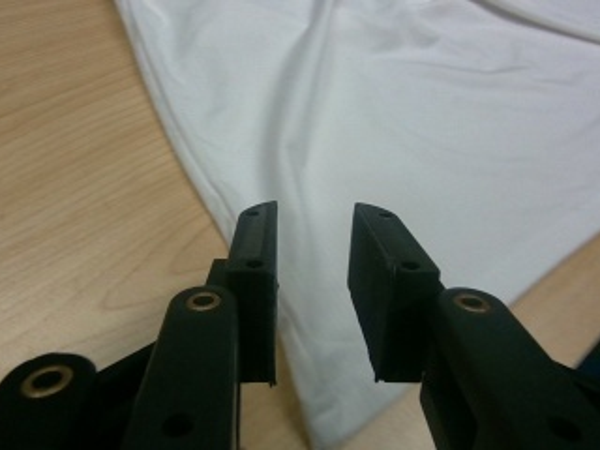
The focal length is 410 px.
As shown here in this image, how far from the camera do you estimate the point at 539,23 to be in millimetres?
319

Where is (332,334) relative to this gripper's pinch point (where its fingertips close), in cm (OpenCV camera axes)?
(1.0, 3.7, 5.2)

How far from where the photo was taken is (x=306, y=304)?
0.171 m

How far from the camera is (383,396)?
6.18 inches

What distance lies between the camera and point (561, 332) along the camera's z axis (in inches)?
7.46

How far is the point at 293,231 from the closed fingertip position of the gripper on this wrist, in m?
0.073

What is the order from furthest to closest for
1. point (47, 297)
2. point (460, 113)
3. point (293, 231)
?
point (460, 113)
point (293, 231)
point (47, 297)

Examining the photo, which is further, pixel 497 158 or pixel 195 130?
pixel 497 158

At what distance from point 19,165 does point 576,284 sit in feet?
0.888

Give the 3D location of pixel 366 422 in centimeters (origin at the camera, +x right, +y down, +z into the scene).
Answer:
(2.4, 7.3, 15.2)

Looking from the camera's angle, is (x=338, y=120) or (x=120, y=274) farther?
(x=338, y=120)

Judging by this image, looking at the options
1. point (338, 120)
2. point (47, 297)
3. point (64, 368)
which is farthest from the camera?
point (338, 120)

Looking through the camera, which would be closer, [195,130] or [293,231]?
[293,231]

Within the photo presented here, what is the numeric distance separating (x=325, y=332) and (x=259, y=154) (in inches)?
3.70

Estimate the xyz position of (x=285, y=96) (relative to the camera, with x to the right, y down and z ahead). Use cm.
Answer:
(-0.8, -7.3, 23.2)

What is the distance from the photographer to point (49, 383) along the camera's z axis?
5.7 cm

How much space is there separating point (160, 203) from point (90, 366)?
131 mm

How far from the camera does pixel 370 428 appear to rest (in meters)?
0.151

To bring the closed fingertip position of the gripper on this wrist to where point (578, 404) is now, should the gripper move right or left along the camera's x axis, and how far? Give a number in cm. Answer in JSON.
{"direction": "right", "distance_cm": 3.2}

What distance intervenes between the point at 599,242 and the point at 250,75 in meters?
0.209

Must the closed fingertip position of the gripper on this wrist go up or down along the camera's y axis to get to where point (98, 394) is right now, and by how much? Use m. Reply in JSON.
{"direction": "down", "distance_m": 0.018}

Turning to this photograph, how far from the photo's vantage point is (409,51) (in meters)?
0.274

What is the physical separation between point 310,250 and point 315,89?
0.107 metres

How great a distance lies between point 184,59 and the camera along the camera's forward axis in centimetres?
23.5

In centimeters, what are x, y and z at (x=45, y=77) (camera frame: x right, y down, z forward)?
(-13.7, -7.9, 21.0)

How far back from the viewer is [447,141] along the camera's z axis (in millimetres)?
236
